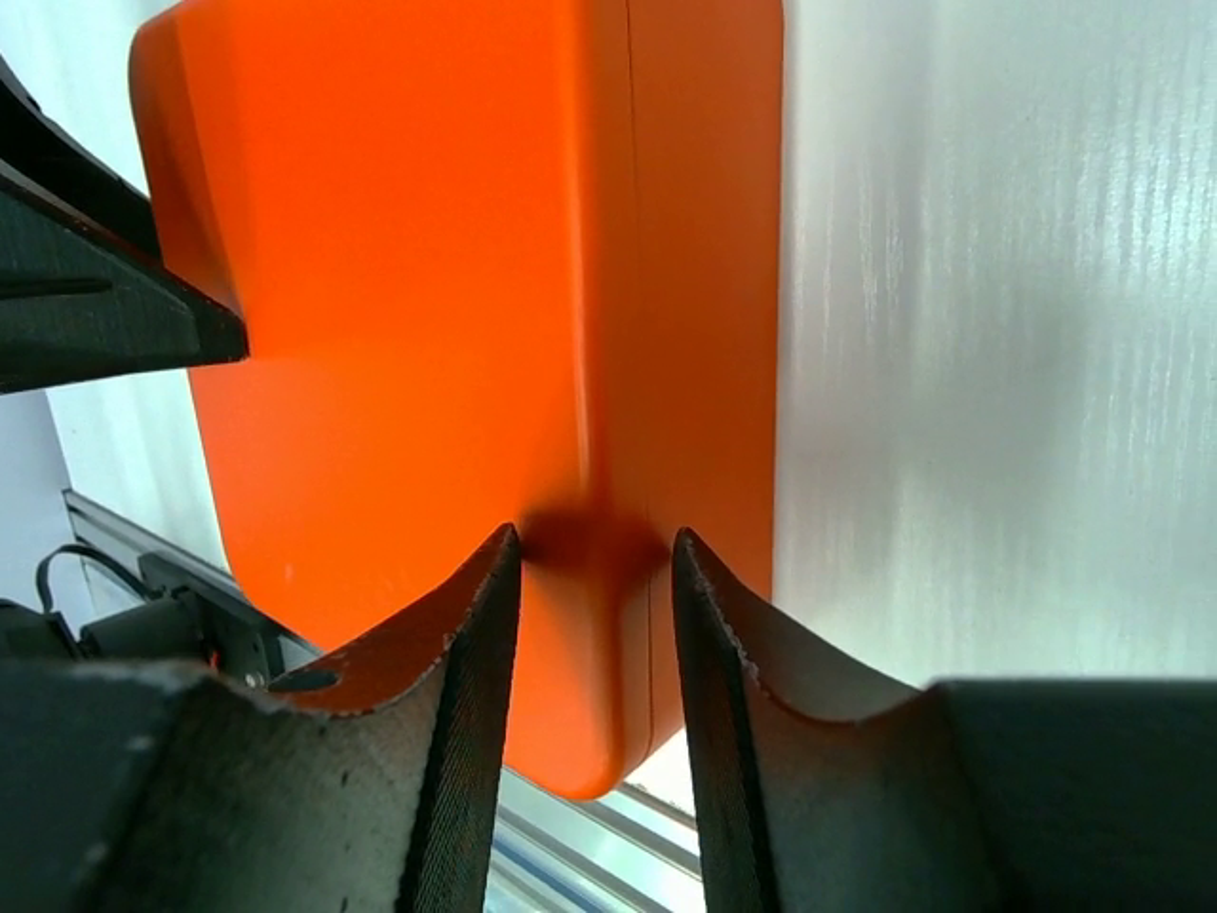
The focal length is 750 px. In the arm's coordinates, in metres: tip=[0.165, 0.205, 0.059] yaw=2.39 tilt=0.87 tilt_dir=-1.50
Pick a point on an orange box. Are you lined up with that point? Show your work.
Orange box: at (483, 219)
Going straight down, the gripper lands at: (597, 545)
Gap right in the image ~ -0.016 m
Gap up in the image ~ 0.062 m
Image right, in the arm's axes = (cos(yaw), sin(yaw)) = (cos(2.39), sin(2.39)) = (-0.731, 0.683)
Image up, in the arm's axes = (-sin(yaw), cos(yaw)) = (-0.683, -0.731)
Move = gap right * image right + gap up * image up = -0.016 * (-0.731, 0.683) + 0.062 * (-0.683, -0.731) = (-0.031, -0.056) m
Goal = tip + move = (0.165, 0.205) + (-0.031, -0.056) = (0.134, 0.149) m
Distance to move = sqrt((-0.031)**2 + (-0.056)**2) = 0.064 m
Lined up (within 0.02 m)? 0.064 >= 0.02, so no
